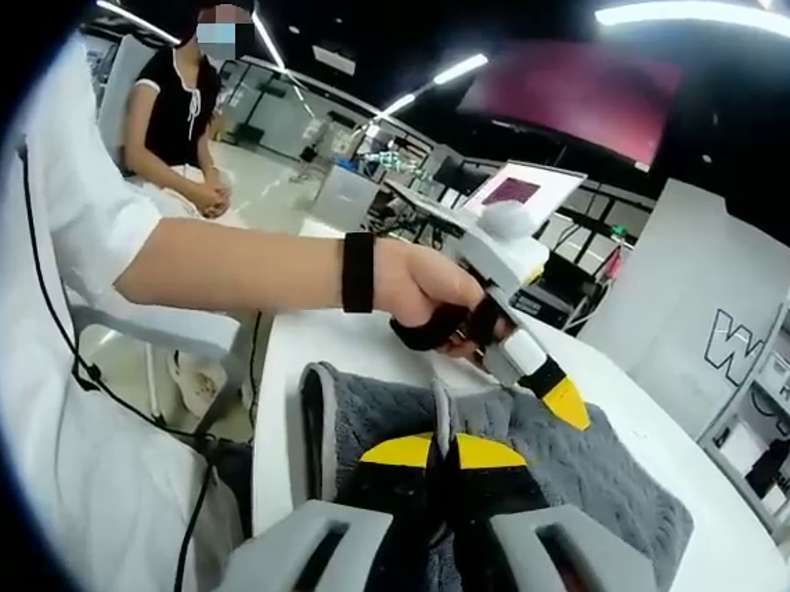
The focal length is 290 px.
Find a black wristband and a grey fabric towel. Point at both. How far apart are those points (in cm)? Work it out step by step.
Black wristband: at (359, 242), depth ≈ 20.2 cm
Grey fabric towel: at (583, 468), depth ≈ 19.7 cm
Offset across the image ≈ 25.9 cm
Depth offset = 20.2 - 19.7 = 0.5 cm
Total distance = sqrt(offset across the image^2 + depth offset^2) = sqrt(25.9^2 + 0.5^2) = 25.9 cm
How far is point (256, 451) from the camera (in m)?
0.105
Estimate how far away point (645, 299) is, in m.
2.175
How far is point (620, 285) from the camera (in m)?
2.393
